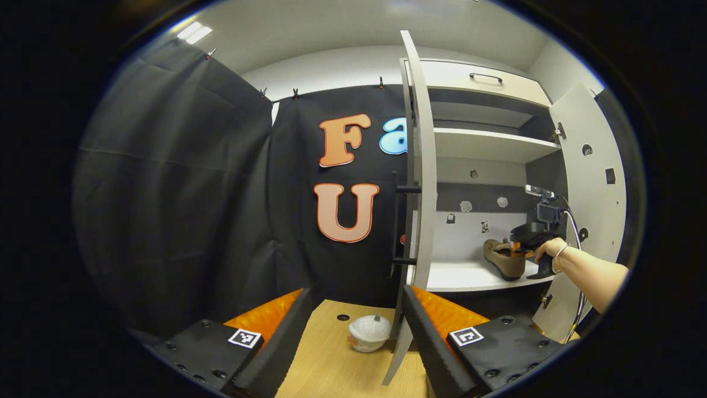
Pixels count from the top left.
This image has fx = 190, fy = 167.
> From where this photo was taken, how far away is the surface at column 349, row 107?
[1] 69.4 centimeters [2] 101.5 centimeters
[2] 101.5 centimeters
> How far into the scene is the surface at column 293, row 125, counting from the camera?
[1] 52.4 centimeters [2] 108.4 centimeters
[2] 108.4 centimeters
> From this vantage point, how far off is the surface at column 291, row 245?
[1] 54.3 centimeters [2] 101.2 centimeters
[2] 101.2 centimeters
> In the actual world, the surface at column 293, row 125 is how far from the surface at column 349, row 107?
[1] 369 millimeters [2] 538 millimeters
[1] 369 millimeters
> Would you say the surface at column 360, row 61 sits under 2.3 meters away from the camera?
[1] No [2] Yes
[2] Yes
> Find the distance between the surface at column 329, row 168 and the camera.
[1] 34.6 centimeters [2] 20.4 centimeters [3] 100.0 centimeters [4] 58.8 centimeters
[3] 100.0 centimeters
